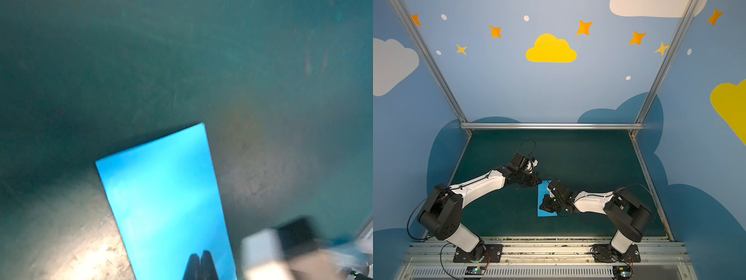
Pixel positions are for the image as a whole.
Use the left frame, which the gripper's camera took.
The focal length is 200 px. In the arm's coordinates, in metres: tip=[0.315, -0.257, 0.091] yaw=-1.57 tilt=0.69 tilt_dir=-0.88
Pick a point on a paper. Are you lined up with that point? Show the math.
Paper: pixel (165, 197)
Spot straight below the gripper: (144, 200)
Error right in the image ≈ 0.018 m
Error up in the image ≈ -0.001 m
Image right, in the arm's axes = (cos(yaw), sin(yaw)) = (cos(-1.57), sin(-1.57)) = (0.001, -1.000)
Image up, in the arm's axes = (-sin(yaw), cos(yaw)) = (1.000, 0.001)
Move = error right × image right + error up × image up = 0.018 × (0.001, -1.000) + (-0.001) × (1.000, 0.001) = (-0.001, -0.018) m
Goal = tip + move = (0.315, -0.257) + (-0.001, -0.018) = (0.314, -0.275) m
Distance to move = √((-0.001)² + (-0.018)²) = 0.018 m
Lined up (within 0.02 m)? 0.018 < 0.02, so yes
